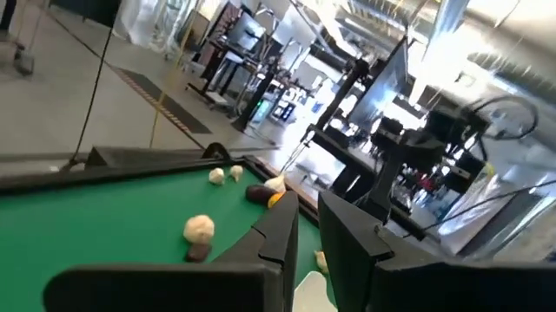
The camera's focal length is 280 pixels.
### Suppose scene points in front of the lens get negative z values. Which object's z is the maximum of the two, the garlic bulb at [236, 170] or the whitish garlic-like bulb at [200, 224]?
The whitish garlic-like bulb

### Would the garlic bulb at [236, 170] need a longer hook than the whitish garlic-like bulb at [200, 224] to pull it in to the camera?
Yes

